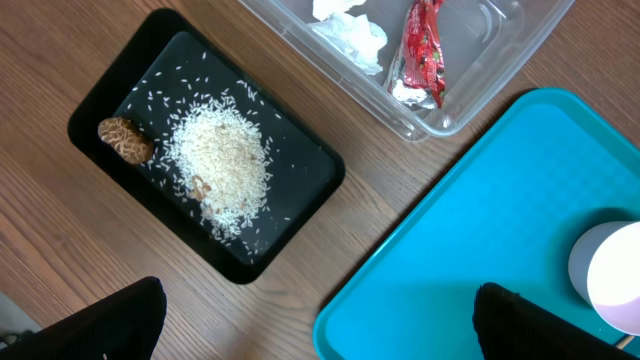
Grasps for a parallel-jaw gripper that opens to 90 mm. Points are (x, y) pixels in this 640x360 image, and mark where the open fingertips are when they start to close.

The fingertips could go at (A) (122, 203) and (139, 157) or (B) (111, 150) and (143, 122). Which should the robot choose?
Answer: B

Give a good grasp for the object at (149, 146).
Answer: [[116, 155], [147, 124]]

